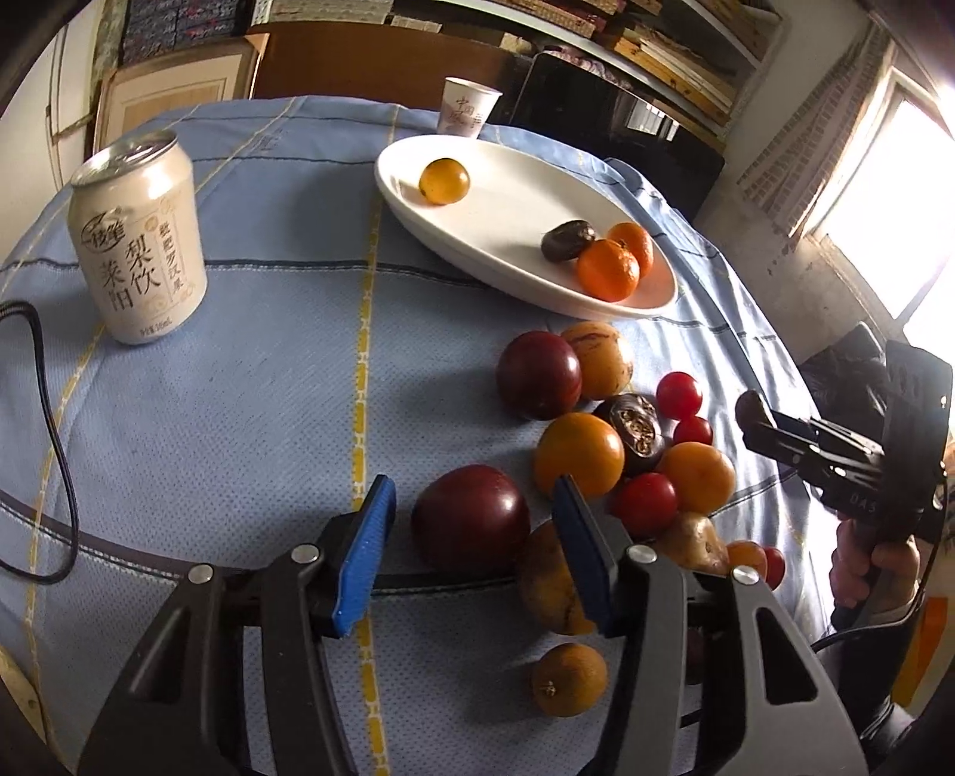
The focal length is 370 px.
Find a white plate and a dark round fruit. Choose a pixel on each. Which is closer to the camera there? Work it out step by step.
White plate: at (492, 233), depth ≈ 25.4 cm
Dark round fruit: at (538, 370), depth ≈ 15.0 cm
Compare the depths: 15.0 < 25.4
Closer to the camera: dark round fruit
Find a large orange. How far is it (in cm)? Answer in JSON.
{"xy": [701, 475], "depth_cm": 14.5}
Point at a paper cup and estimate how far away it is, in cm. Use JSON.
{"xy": [465, 103], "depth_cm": 33.9}
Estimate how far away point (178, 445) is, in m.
0.111
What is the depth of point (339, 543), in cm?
7.9
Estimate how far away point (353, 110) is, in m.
0.375
